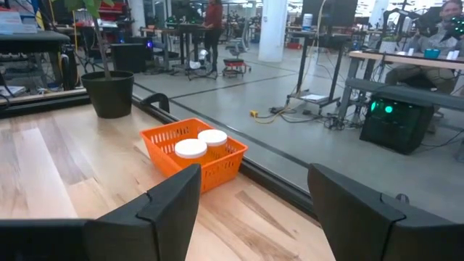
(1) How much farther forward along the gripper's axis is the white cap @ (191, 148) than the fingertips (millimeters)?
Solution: Around 205 millimeters
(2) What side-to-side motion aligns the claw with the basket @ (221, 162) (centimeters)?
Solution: 2.7 centimeters to the left
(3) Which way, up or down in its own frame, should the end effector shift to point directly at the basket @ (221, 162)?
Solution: Down
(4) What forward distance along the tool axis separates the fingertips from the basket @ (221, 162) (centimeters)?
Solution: Around 20.0 centimeters
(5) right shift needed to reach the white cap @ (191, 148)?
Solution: No
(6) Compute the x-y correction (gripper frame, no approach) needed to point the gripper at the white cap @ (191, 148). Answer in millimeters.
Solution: 69 millimeters to the left, 81 millimeters down
